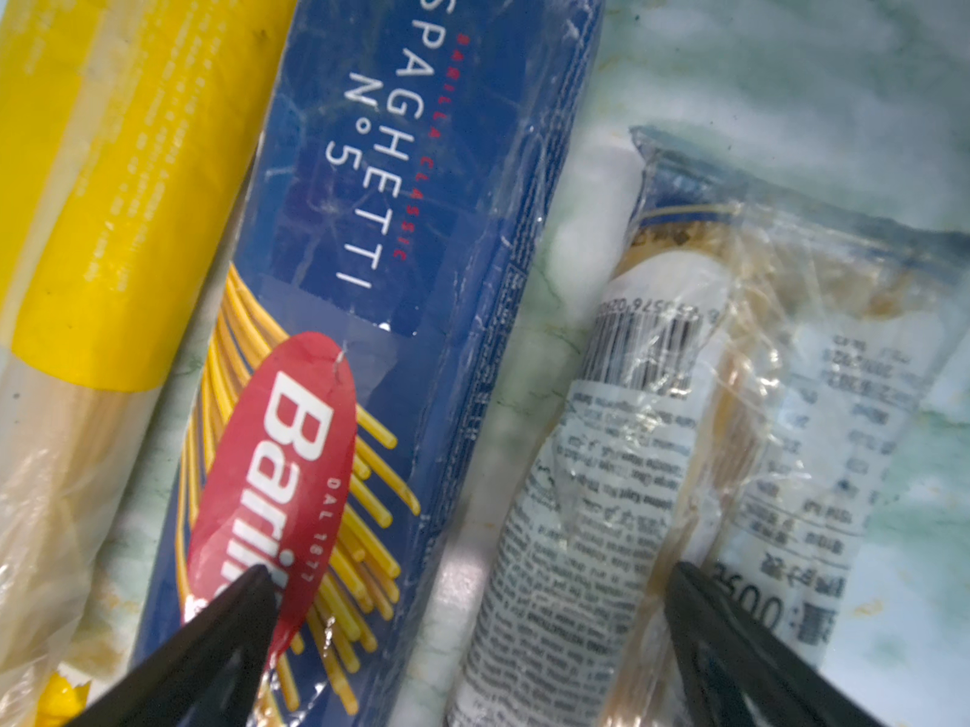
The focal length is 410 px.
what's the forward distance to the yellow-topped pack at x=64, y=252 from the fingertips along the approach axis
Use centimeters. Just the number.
5
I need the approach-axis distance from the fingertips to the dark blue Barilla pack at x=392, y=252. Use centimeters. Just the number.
3
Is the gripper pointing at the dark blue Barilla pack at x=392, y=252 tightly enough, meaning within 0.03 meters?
no
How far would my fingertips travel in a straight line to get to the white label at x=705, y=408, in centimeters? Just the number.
7
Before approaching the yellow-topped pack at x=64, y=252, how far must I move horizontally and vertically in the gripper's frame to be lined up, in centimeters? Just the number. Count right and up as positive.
[-11, 6]
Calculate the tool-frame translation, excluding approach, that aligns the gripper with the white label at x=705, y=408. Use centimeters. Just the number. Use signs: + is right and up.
[5, 4]
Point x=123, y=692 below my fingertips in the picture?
yes
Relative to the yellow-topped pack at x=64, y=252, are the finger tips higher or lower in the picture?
lower
